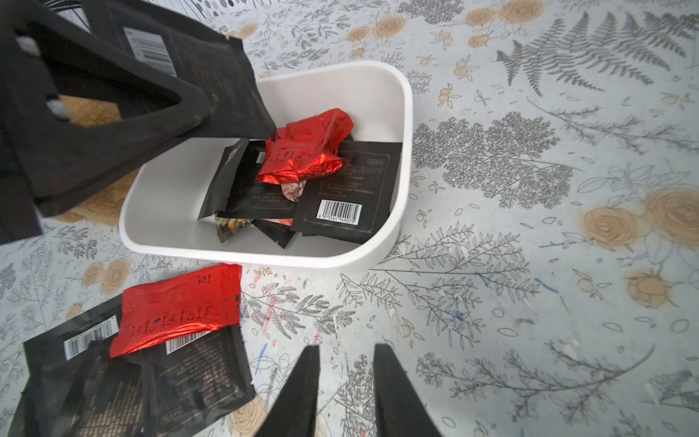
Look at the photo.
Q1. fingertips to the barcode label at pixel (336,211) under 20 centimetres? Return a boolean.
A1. true

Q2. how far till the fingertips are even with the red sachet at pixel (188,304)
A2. Around 8.8 centimetres forward.

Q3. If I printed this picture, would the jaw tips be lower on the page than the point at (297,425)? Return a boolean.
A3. False.

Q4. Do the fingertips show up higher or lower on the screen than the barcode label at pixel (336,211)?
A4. The fingertips are lower in the image.

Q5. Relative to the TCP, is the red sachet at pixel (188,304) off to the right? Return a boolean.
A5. false

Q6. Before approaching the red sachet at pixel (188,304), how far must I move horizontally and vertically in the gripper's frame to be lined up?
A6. It's 13.3 centimetres left and 6.2 centimetres down in the gripper's frame.

